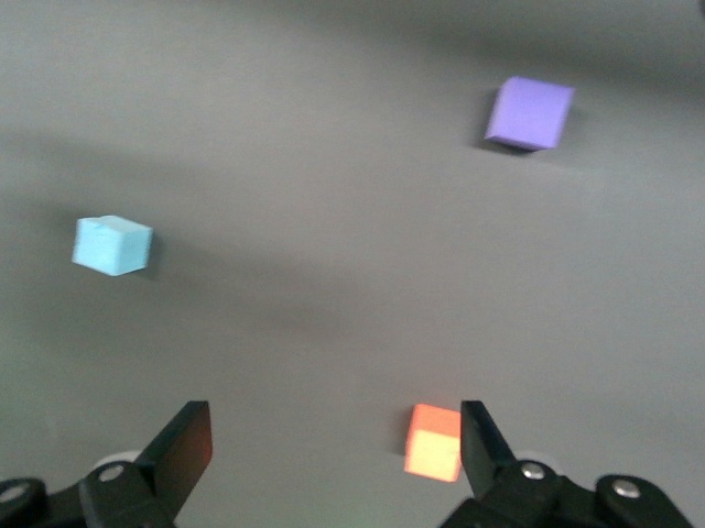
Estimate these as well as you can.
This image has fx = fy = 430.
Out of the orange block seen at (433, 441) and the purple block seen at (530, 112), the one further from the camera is the orange block.
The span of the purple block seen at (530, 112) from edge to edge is 0.076 metres.
